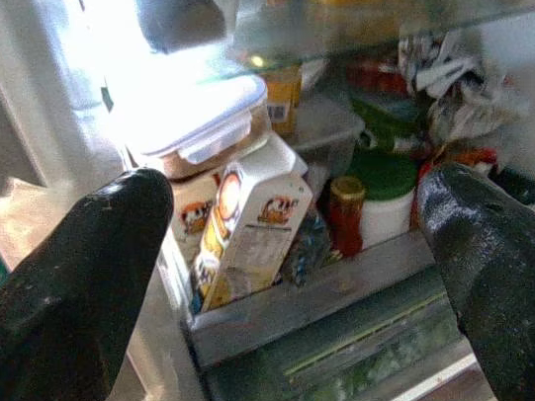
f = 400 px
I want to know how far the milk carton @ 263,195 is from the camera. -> Depth: 0.396 m.
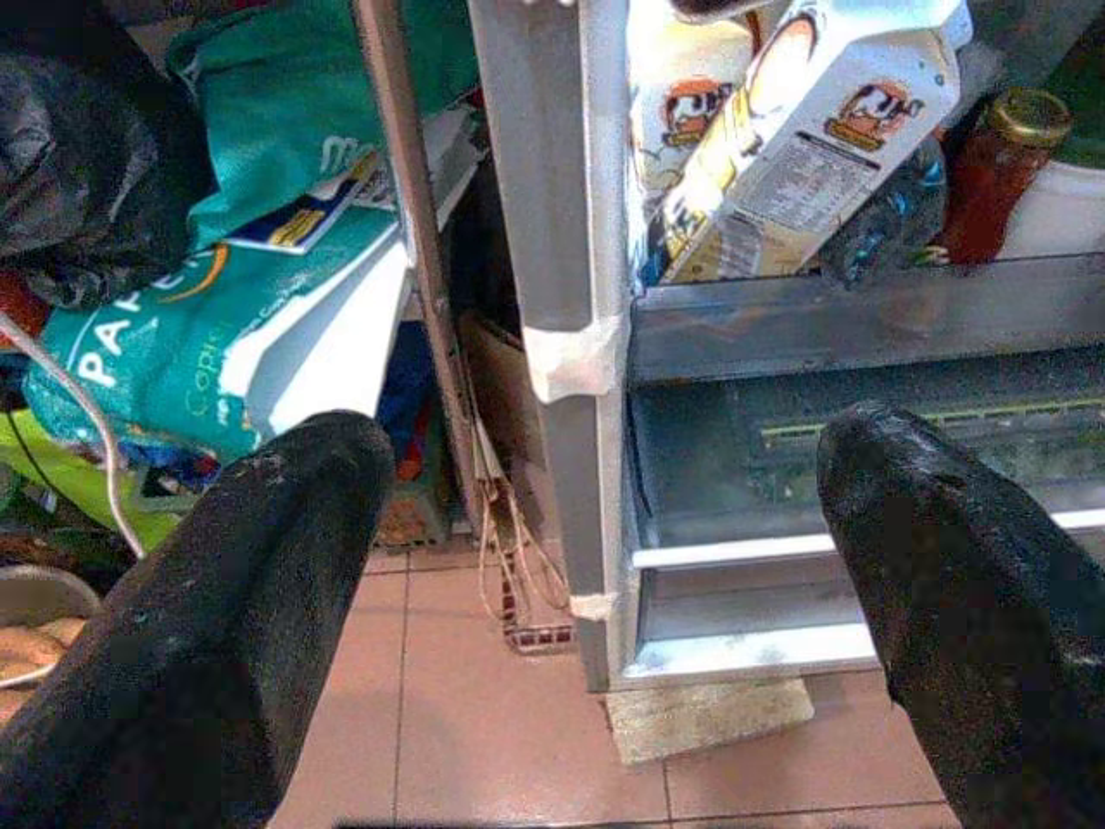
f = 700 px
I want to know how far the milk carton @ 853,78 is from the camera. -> Depth: 0.310 m.
